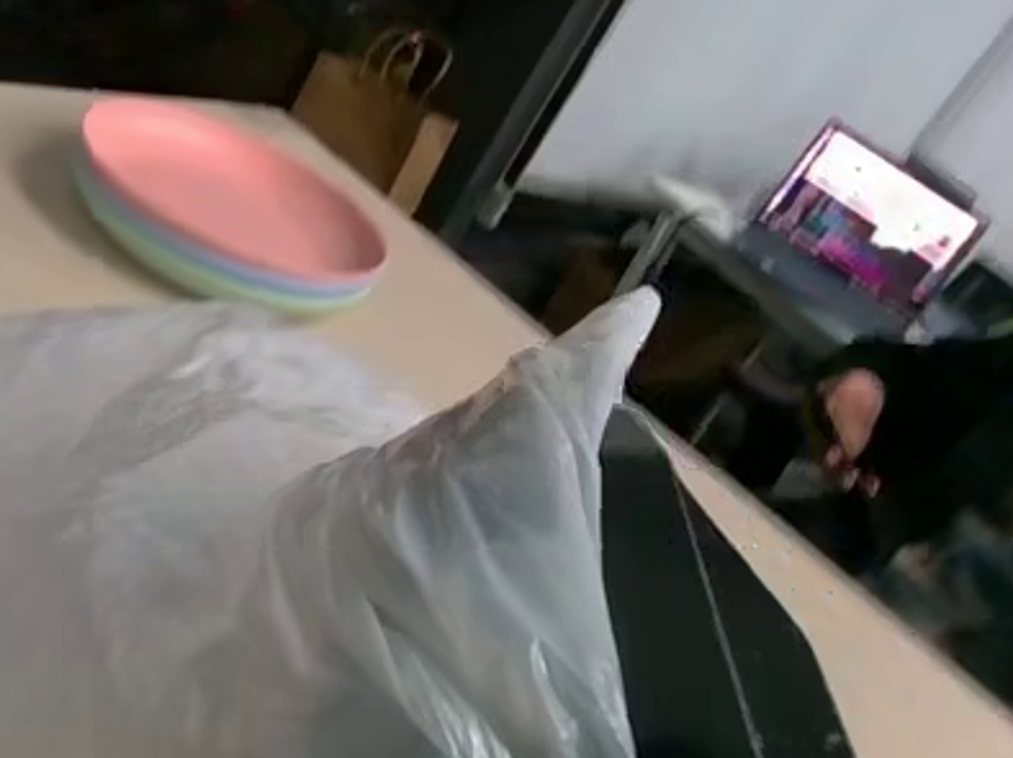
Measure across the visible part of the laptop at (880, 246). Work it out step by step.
True size ≈ 31.6 cm
Opposite edges: (780, 182), (943, 286)
Size in the image = sqrt((943 - 780)^2 + (286 - 182)^2) = 193 px
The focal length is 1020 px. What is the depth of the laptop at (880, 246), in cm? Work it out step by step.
Depth = focal length * true size / size in the image = 1020 * 31.6 / 193 = 167.0 cm
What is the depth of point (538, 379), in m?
0.07
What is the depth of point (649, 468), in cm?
7.5
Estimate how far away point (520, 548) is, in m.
0.06
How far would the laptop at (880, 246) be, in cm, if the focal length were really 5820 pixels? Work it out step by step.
Depth = focal length * true size / size in the image = 5820 * 31.6 / 193 = 952.9 cm
